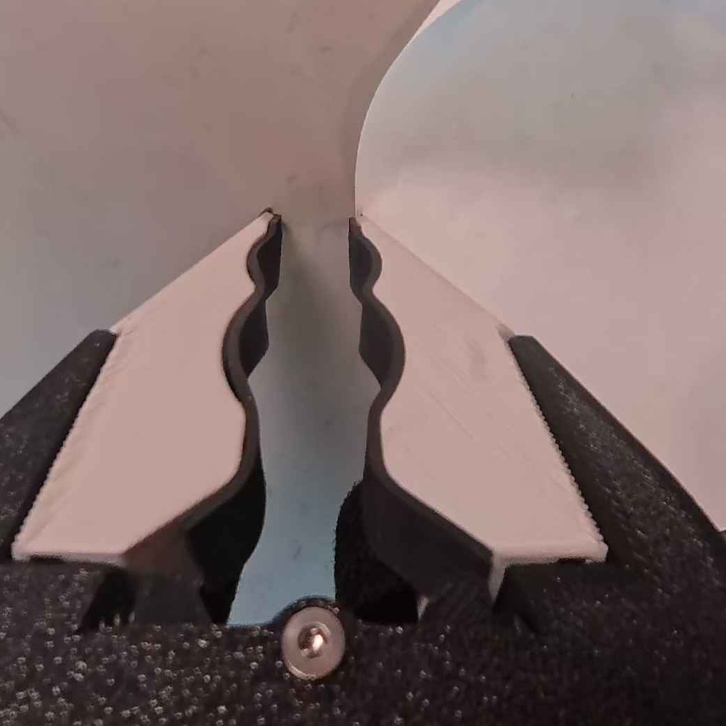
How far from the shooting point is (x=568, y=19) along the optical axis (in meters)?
0.135

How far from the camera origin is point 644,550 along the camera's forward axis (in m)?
0.071

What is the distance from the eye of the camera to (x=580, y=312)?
167mm

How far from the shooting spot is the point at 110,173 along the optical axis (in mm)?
139

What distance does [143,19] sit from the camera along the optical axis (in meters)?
0.125

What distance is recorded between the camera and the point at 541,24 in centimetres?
13.5

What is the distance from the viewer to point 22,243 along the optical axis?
0.474 ft

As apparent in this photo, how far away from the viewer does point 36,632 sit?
0.192 feet

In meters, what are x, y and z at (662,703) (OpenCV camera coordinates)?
(0.027, 0.029, 0.058)

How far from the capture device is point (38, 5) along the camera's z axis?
12.1cm
